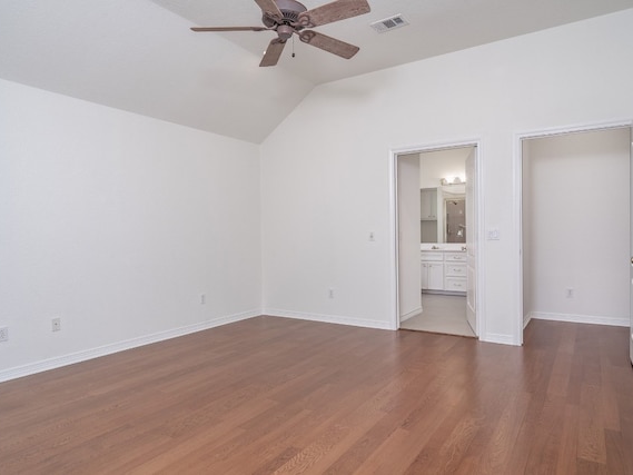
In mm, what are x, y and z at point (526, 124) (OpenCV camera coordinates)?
(2115, -1141, 4044)

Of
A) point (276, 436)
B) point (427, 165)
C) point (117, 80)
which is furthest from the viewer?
point (427, 165)

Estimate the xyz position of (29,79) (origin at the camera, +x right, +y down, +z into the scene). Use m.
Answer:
(-2.45, -1.35, 3.49)

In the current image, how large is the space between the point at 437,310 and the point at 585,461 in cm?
389

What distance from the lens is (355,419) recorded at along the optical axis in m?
2.55

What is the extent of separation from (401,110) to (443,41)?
0.88 metres

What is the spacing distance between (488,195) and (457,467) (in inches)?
116

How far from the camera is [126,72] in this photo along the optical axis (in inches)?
151

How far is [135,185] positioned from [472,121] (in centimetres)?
369

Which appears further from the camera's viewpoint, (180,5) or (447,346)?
(447,346)

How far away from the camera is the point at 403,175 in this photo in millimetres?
5279

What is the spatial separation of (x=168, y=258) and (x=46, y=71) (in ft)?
7.04

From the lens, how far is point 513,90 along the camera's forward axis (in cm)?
411

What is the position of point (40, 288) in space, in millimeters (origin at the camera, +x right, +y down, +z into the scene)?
(-2450, 455, 3627)

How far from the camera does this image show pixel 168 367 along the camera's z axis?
3669mm

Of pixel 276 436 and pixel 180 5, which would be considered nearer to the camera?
pixel 276 436

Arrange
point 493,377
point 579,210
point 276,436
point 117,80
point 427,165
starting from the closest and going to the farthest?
point 276,436
point 493,377
point 117,80
point 579,210
point 427,165

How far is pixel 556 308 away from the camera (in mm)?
5254

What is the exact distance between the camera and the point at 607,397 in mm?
2785

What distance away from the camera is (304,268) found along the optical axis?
5.62 m

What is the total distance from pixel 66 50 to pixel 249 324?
3.56 meters

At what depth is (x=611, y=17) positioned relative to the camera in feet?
12.0

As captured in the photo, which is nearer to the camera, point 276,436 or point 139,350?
point 276,436
